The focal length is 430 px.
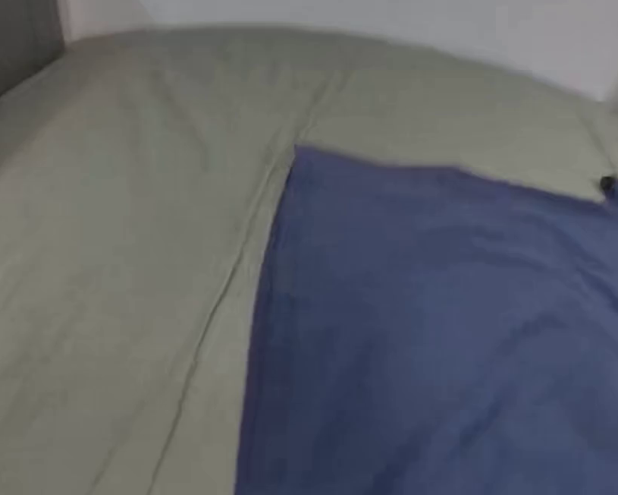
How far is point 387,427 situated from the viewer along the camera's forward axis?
0.261 metres

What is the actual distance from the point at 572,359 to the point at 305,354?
0.232m

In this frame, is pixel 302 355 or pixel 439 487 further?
pixel 302 355

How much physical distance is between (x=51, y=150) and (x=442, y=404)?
541mm

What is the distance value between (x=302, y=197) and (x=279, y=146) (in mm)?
104

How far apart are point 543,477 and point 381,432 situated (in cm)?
12.2

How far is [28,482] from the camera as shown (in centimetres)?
21.0

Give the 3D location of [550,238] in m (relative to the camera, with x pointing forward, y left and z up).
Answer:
(0.444, -0.270, 0.023)

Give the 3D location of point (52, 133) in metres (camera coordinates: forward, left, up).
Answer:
(0.539, 0.354, 0.178)

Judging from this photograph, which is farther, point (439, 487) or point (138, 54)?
point (138, 54)

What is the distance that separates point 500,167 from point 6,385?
0.594 m

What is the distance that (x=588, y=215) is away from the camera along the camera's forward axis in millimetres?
496

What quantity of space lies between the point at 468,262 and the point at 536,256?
0.089 meters

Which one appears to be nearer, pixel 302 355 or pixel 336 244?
pixel 302 355

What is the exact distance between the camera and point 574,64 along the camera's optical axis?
3.103 ft

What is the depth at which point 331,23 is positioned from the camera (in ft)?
3.153

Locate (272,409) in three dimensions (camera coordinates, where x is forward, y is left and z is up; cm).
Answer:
(26.5, 2.5, -10.4)

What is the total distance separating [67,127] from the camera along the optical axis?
0.549 m

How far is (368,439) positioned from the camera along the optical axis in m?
0.253

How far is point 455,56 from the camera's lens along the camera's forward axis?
948 millimetres

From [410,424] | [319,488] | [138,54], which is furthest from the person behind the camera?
[138,54]

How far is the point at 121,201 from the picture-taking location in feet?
1.377

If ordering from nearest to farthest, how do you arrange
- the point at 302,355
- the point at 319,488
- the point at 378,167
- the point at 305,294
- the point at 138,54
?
the point at 319,488, the point at 302,355, the point at 305,294, the point at 378,167, the point at 138,54
